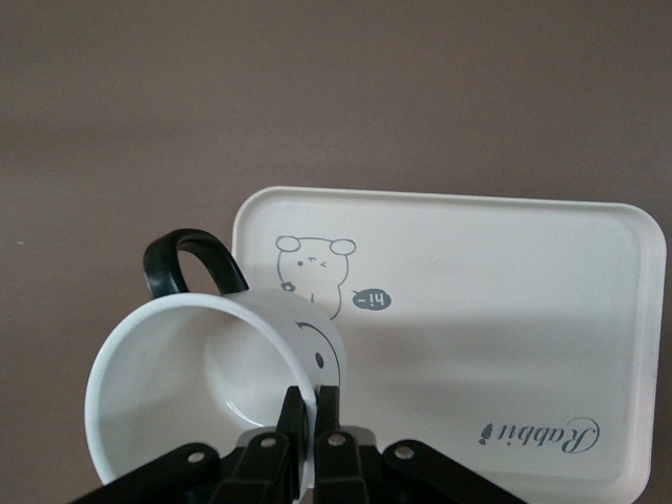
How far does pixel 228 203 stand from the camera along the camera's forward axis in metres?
0.307

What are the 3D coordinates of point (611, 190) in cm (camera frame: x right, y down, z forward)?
(19.6, -4.8, 29.0)

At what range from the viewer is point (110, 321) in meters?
0.314

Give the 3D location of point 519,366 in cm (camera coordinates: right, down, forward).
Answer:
(13.1, 8.0, 29.6)

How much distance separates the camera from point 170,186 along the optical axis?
309mm

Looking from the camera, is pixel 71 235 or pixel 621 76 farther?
pixel 71 235

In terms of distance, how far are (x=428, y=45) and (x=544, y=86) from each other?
88 millimetres

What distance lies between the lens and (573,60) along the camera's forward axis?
289 millimetres

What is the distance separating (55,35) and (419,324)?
35.5cm

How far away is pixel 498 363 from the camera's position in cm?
29.7

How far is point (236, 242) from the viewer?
0.296 metres

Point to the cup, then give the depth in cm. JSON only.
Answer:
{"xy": [180, 366], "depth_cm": 19.5}

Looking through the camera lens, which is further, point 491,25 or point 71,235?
point 71,235

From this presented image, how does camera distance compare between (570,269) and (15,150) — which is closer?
(570,269)

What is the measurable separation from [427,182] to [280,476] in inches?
9.29

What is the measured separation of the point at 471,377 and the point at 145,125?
31.0 cm

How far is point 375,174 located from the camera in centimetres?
29.9

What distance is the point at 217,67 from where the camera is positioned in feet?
1.000
